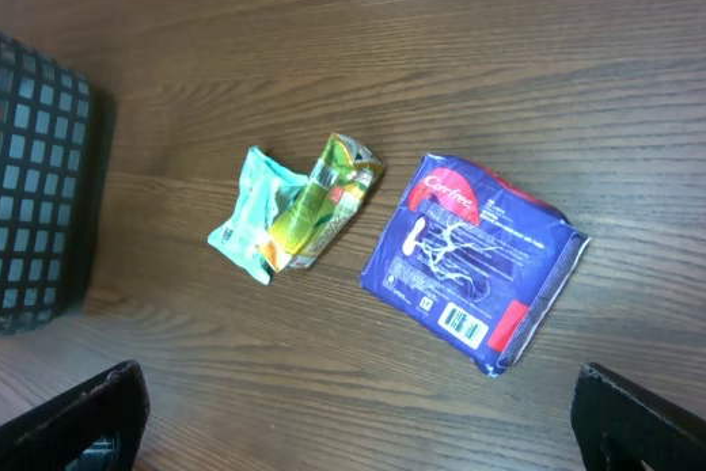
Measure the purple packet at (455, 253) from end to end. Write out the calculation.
Actual size ≈ 13.0 cm
Opposite edges: (392, 216), (548, 307)
Apparent size = √((548 - 392)² + (307 - 216)²) = 181 px
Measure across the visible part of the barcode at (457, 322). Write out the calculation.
Actual size ≈ 3.2 cm
Opposite edges: (442, 312), (482, 338)
Apparent size = √((482 - 442)² + (338 - 312)²) = 48 px
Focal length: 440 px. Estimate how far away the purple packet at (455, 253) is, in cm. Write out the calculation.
Depth = focal length · actual size / apparent size = 440 · 13.0 / 181 = 31.6 cm
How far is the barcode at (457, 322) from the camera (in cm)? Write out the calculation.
Depth = focal length · actual size / apparent size = 440 · 3.2 / 48 = 29.3 cm
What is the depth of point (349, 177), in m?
0.389
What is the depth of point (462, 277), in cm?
31.5
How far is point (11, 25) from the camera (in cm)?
81.6
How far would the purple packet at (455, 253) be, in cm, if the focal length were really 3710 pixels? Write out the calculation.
Depth = focal length · actual size / apparent size = 3710 · 13.0 / 181 = 266.5 cm
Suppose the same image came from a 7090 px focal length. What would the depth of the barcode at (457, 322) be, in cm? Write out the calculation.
Depth = focal length · actual size / apparent size = 7090 · 3.2 / 48 = 472.7 cm
